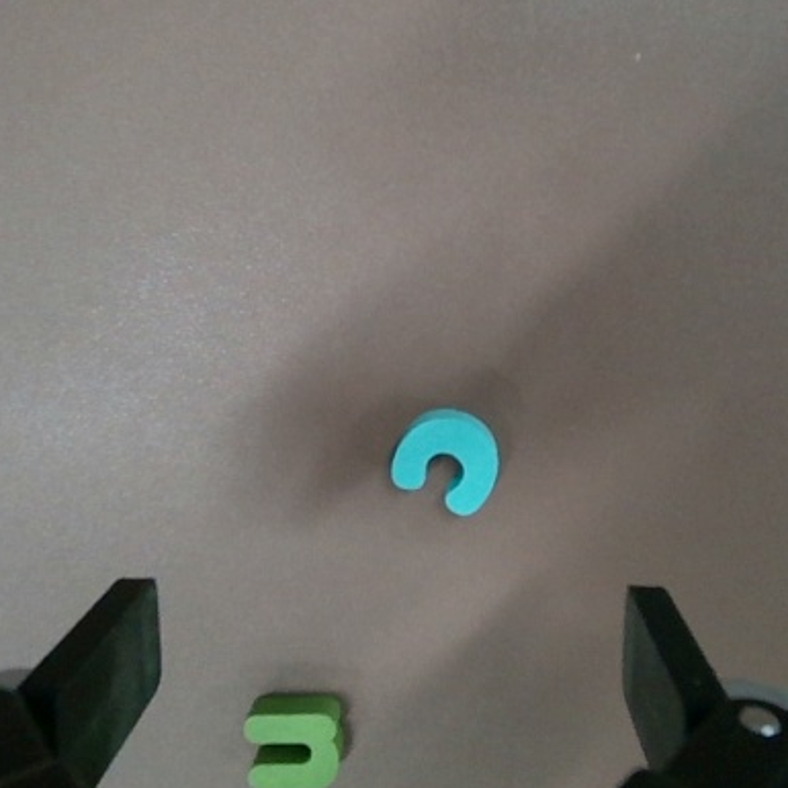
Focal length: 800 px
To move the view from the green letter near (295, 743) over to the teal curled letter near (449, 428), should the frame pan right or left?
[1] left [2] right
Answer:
[2]
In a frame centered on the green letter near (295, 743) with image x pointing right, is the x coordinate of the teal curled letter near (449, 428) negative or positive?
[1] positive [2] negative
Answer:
[1]
